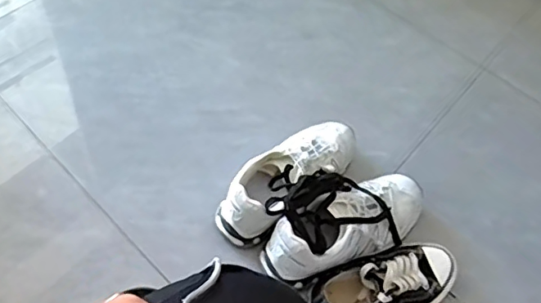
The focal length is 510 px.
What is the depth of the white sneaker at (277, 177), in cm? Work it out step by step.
Edge pixels: (219, 231), (345, 124)
Actual span across the line of sight ≈ 26.9 cm
Span in the image = sqrt((345 - 219)^2 + (231 - 124)^2) = 165 px
Depth = focal length * actual span / span in the image = 510 * 26.9 / 165 = 83.1 cm
